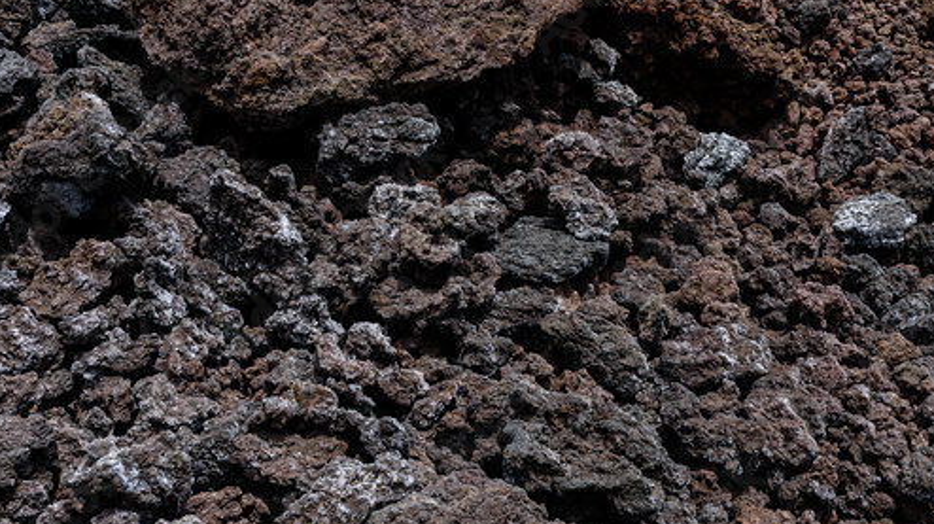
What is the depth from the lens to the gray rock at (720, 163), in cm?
427.3
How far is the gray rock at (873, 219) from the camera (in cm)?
411.3
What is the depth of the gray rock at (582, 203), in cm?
389.5
